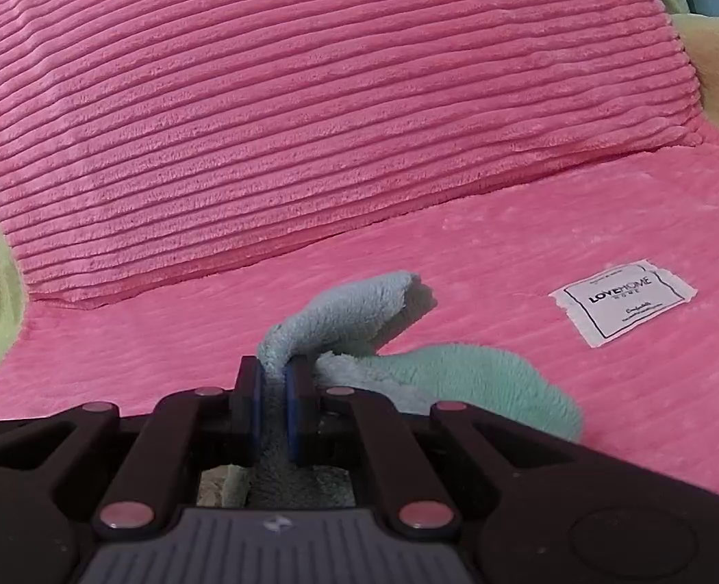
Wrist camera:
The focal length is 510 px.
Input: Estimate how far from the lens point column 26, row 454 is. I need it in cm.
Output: 6.7cm, roughly.
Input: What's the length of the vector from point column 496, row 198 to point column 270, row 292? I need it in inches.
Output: It comes to 10.4in.
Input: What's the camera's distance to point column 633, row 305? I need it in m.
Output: Looks like 0.319m.
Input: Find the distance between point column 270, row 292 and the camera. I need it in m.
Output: Approximately 0.489m.
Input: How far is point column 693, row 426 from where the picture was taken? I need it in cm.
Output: That's 22.0cm.
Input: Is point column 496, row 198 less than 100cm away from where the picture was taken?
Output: yes
